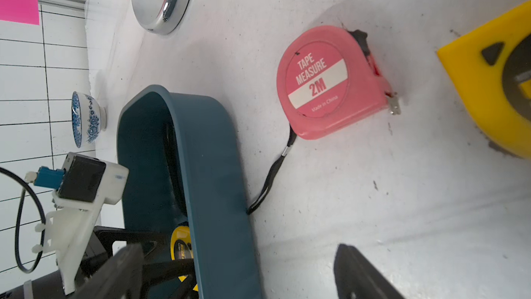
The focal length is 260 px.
Side of the pink tape measure at <335, 89> with respect to the end effector: left or right?
right
How far ahead, along the approach direction, is the pink tape measure at <335, 89> from the gripper fingers (meters)? Leave out the unit.
0.071
need the TCP aimed at the pink tape measure at <335, 89>, camera frame up or down?
up
